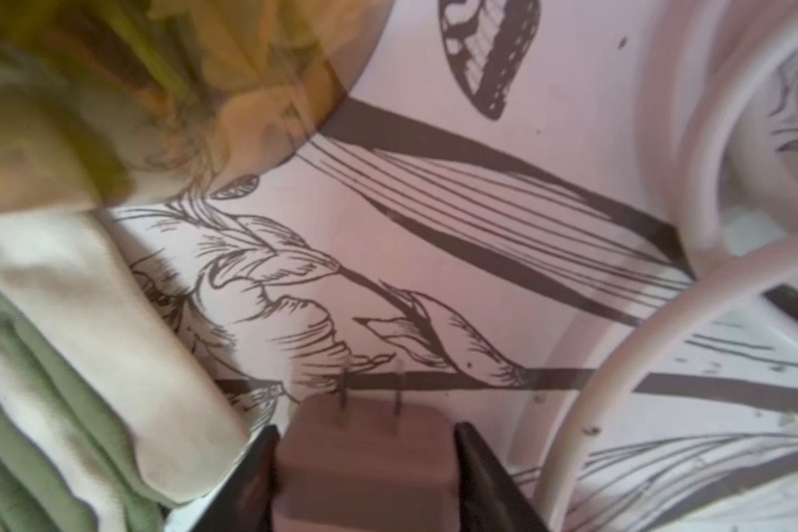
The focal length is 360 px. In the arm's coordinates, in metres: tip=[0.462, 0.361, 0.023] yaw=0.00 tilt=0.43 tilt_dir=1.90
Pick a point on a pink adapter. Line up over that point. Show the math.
Pink adapter: at (363, 472)
Where the gripper would land: (369, 446)
Offset right in the picture ≈ 0.001 m
Offset up in the picture ≈ 0.005 m (measured parallel to the ground, though from here the point appears below the landing spot)
Picture right, in the arm's axes = (cos(yaw), sin(yaw)) = (cos(0.00), sin(0.00)) = (1.000, 0.000)
Picture up, in the arm's axes = (-sin(yaw), cos(yaw)) = (0.000, 1.000)
Move = offset right · picture right + offset up · picture up = 0.001 · (1.000, 0.000) + 0.005 · (0.000, 1.000) = (0.001, 0.005) m
Goal = tip + move = (0.462, 0.361) + (0.001, 0.005) = (0.463, 0.366) m
Length of the move = √(0.001² + 0.005²) = 0.005 m
Lined up before moving (within 0.02 m)? 0.005 < 0.02, so yes
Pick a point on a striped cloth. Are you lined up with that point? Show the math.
Striped cloth: at (32, 350)
Where the gripper would land: (369, 446)
Offset right in the picture ≈ -0.094 m
Offset up in the picture ≈ 0.022 m
Picture right, in the arm's axes = (cos(yaw), sin(yaw)) = (cos(0.00), sin(0.00)) = (1.000, 0.000)
Picture up, in the arm's axes = (-sin(yaw), cos(yaw)) = (0.000, 1.000)
Move = offset right · picture right + offset up · picture up = -0.094 · (1.000, 0.000) + 0.022 · (0.000, 1.000) = (-0.094, 0.022) m
Goal = tip + move = (0.462, 0.361) + (-0.094, 0.022) = (0.368, 0.383) m
Length of the move = √((-0.094)² + 0.022²) = 0.097 m
Lined up (within 0.02 m)? 0.097 ≥ 0.02, so no
